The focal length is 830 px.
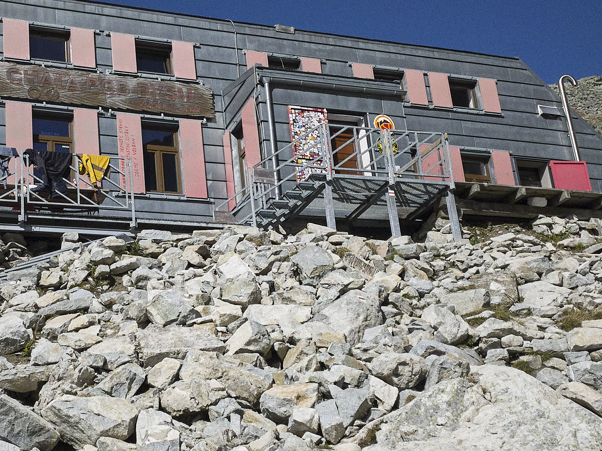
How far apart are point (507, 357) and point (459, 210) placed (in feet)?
29.2

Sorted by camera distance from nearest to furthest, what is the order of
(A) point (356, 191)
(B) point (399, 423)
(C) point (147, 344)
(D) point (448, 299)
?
(B) point (399, 423), (C) point (147, 344), (D) point (448, 299), (A) point (356, 191)

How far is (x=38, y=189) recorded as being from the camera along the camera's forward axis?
16652 millimetres

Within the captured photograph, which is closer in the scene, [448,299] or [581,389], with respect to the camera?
[581,389]

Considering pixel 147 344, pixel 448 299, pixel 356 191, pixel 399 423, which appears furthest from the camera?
pixel 356 191

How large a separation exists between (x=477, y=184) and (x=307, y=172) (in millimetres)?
3710

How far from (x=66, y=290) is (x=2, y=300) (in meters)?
1.08

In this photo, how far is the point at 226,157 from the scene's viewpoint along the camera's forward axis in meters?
19.9

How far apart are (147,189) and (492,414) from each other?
1184cm

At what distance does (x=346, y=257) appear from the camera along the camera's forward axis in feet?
44.8

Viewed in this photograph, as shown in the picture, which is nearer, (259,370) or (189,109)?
(259,370)

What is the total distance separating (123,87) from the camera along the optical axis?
63.8 feet

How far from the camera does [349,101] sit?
2010cm

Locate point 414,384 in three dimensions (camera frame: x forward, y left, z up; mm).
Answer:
(9292, -1219, -1729)

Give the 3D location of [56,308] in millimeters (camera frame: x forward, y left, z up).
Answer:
(11798, 3546, -1208)

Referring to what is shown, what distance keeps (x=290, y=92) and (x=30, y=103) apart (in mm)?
5977

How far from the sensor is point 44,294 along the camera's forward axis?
12968mm

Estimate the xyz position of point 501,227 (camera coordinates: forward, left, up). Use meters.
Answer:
(19.01, -4.39, -0.04)

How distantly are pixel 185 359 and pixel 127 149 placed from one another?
1022 cm

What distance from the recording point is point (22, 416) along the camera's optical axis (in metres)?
8.30

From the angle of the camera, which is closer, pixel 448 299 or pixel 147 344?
pixel 147 344

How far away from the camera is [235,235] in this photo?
48.2 feet

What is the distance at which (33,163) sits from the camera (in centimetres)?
1657
